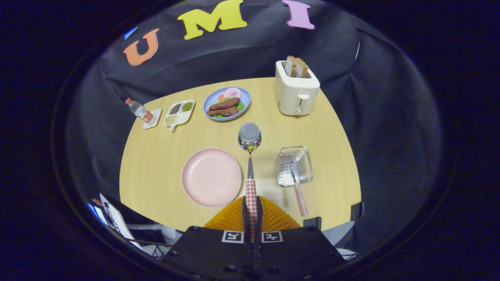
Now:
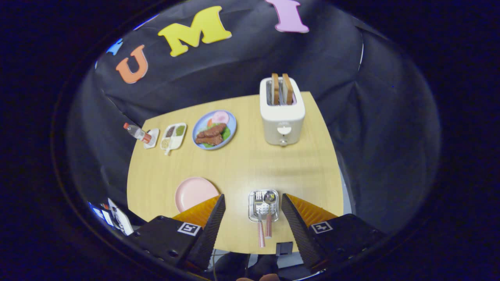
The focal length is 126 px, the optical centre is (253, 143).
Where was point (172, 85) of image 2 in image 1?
[179, 66]
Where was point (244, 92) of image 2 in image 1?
[252, 75]
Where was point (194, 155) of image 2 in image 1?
[205, 128]
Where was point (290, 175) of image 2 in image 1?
[307, 142]
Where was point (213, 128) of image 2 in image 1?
[226, 101]
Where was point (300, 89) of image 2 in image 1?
hidden
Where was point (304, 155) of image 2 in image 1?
[316, 126]
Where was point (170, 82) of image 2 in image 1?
[178, 63]
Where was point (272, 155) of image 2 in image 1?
[288, 124]
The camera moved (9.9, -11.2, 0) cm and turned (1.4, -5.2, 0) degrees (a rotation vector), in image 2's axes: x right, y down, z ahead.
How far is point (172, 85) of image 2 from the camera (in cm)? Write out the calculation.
Match in image 1: (179, 66)
Lens distortion: too large to triangulate
Estimated depth ≈ 55.4 cm
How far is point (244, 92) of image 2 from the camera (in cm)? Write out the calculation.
Match in image 1: (252, 75)
Lens distortion: too large to triangulate
Estimated depth ≈ 67.6 cm
